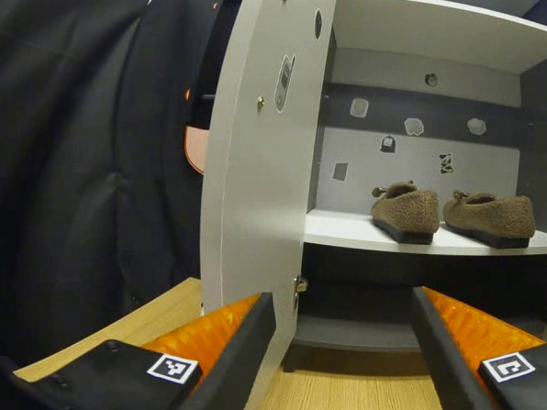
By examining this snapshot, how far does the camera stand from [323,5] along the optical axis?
0.309m

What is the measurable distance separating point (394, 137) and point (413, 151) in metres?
0.068

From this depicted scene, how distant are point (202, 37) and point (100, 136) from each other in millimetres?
605

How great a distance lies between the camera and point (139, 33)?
3.222 feet

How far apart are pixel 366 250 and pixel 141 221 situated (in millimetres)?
875

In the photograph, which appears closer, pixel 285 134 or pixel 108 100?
pixel 285 134

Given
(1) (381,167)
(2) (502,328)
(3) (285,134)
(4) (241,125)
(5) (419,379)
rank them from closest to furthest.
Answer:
(2) (502,328) < (4) (241,125) < (3) (285,134) < (5) (419,379) < (1) (381,167)

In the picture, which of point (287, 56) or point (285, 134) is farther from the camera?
point (285, 134)

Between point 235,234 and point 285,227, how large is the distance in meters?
0.147

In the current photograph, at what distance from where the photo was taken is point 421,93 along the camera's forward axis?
0.636 m

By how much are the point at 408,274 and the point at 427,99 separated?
0.536 metres

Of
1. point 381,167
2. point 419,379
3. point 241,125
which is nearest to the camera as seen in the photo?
point 241,125

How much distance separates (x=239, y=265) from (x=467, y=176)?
69.8cm

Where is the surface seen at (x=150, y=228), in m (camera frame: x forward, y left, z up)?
(1.151, 0.518, -0.126)

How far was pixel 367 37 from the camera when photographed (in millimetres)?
565

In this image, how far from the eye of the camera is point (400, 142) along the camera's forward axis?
0.683m

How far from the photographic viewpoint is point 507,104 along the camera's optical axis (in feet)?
1.870

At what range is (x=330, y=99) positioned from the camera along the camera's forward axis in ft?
2.311

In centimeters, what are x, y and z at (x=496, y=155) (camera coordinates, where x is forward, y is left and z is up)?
(61.4, -59.4, 13.5)

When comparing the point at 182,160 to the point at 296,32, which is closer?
the point at 296,32

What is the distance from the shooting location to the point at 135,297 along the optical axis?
1.133 m

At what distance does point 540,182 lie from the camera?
495mm

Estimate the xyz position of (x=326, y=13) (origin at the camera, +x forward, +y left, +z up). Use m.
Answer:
(0.337, -0.062, 0.314)
